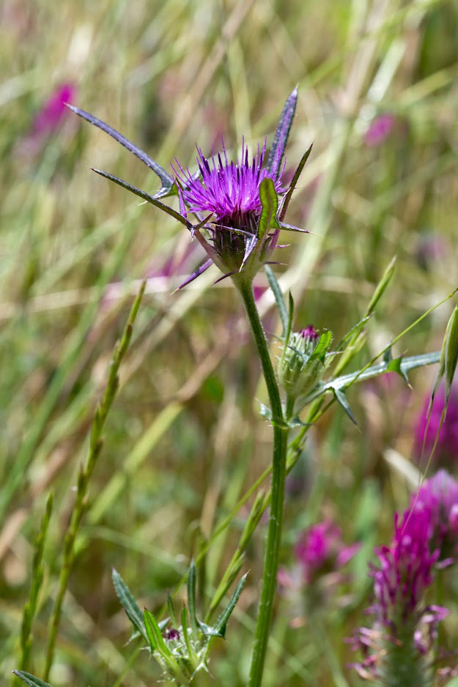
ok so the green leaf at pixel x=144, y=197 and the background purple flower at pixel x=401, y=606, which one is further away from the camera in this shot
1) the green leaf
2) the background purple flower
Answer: 2
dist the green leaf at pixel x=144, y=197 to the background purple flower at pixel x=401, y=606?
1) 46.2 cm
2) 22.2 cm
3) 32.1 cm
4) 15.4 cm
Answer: 4
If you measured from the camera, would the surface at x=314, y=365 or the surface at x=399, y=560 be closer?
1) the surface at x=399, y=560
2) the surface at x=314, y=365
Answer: 2
